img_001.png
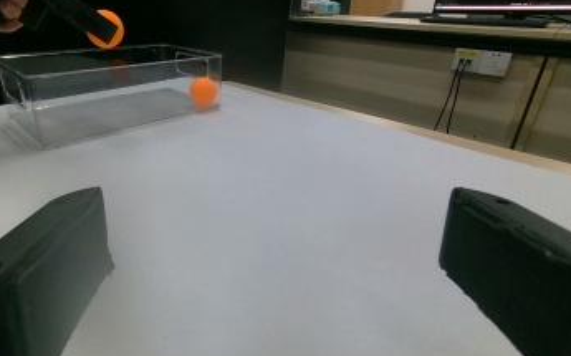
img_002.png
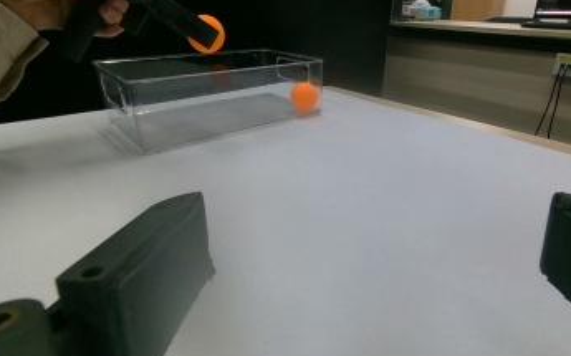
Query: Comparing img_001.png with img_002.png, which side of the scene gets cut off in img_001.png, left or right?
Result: left
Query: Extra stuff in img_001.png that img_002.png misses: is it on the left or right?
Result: right
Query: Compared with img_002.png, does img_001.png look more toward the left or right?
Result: right
